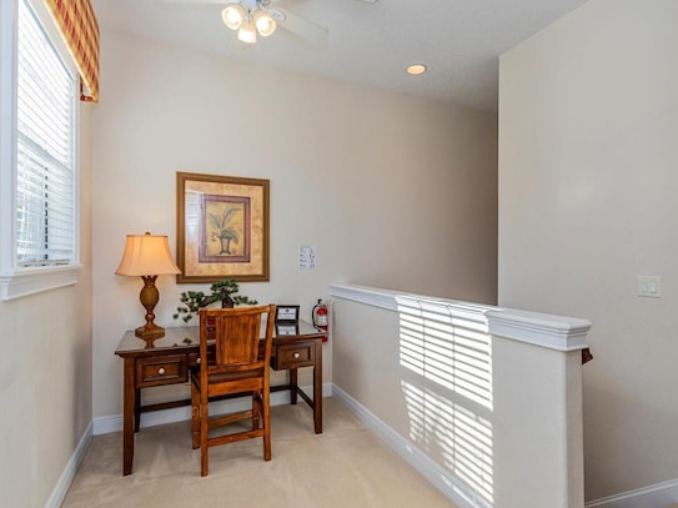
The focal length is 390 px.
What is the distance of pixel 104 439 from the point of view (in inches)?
109

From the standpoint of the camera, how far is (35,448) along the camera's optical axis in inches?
68.4

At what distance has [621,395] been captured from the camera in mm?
2220

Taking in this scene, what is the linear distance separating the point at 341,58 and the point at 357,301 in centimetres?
199

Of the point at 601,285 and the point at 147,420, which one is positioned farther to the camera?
the point at 147,420

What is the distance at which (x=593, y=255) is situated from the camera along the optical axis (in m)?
2.40

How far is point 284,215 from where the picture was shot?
343 centimetres

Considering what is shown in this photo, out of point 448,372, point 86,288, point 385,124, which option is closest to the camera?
point 448,372

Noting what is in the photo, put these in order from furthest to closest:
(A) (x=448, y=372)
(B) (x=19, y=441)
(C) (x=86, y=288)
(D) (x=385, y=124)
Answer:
1. (D) (x=385, y=124)
2. (C) (x=86, y=288)
3. (A) (x=448, y=372)
4. (B) (x=19, y=441)

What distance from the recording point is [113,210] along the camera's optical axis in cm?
290

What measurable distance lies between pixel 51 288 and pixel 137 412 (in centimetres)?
136

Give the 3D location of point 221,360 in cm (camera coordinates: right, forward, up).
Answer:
(-69, 234, -62)

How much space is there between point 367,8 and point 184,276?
2312 mm

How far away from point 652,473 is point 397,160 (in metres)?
3.03

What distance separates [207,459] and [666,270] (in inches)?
110

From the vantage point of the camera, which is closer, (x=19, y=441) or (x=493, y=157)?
(x=19, y=441)

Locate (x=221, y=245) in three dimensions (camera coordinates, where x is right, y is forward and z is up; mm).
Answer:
(-937, 3190, 71)

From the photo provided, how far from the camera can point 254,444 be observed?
268 cm

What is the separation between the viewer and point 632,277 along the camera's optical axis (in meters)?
2.18

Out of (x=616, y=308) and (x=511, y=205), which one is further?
(x=511, y=205)

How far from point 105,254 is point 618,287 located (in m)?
3.38

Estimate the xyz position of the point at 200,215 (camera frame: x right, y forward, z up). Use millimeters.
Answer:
(-1083, 3124, 304)

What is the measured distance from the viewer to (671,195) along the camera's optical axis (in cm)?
201
